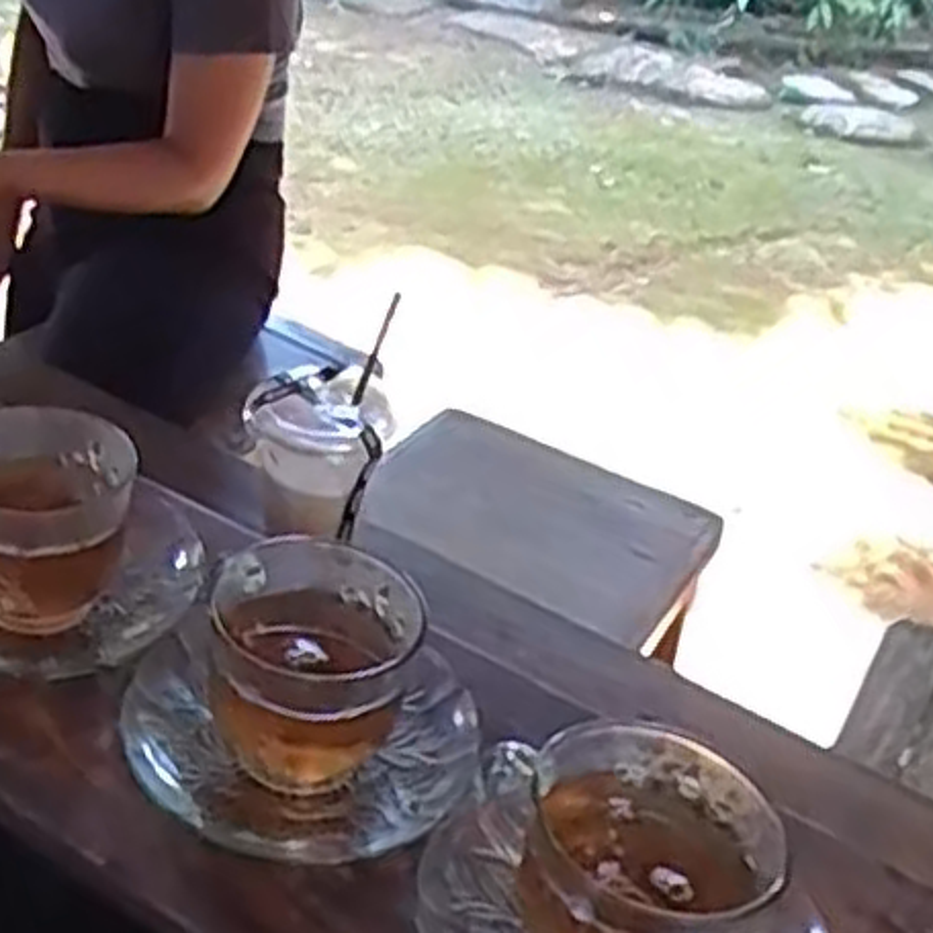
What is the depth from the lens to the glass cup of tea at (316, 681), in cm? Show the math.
Edges: (305, 535), (305, 795)
Real size parallel to the image plane: about 10.0 cm
Size in pixels = 795 - 535 = 260 px
Focal length: about 1270 px
Depth = focal length * real size / size in pixels = 1270 * 10.0 / 260 = 48.8 cm
